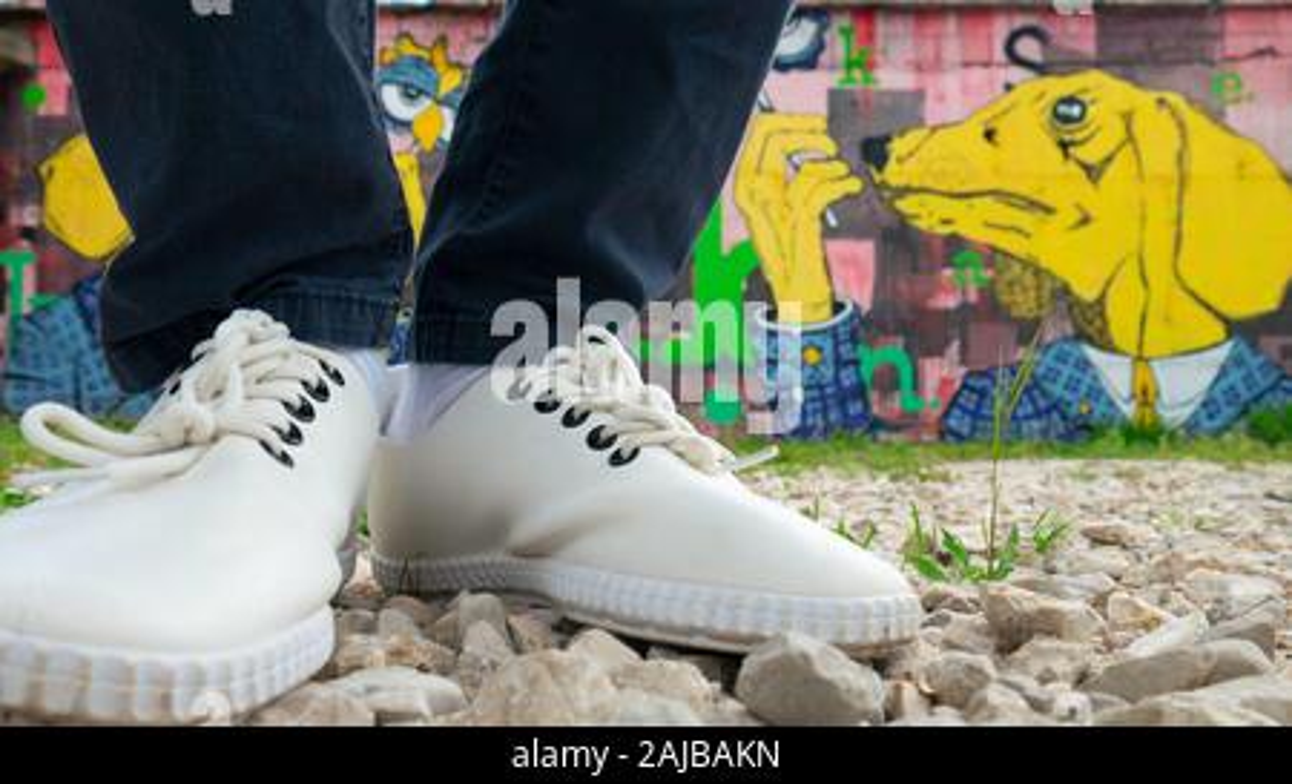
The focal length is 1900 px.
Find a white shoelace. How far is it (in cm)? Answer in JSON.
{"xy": [190, 409], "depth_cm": 84.6}
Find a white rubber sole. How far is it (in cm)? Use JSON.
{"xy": [667, 601], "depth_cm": 85.3}
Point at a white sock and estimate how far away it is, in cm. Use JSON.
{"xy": [426, 394], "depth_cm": 97.9}
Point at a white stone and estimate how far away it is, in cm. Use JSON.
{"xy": [808, 684], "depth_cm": 77.9}
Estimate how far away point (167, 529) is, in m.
0.79
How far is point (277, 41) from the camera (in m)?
0.88
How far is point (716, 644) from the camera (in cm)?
84.7
